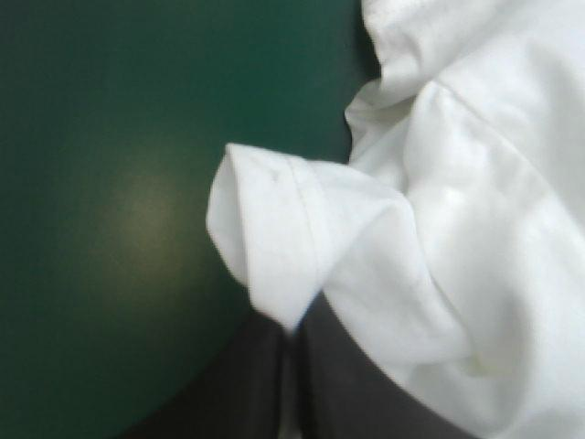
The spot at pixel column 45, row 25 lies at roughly 18.8 cm from the camera.
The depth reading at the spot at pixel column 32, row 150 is 19.2 cm.
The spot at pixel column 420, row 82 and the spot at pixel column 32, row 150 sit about 15.9 cm from each other.
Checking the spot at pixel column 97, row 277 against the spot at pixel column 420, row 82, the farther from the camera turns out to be the spot at pixel column 97, row 277.
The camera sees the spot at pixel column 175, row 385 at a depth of 19.4 cm.
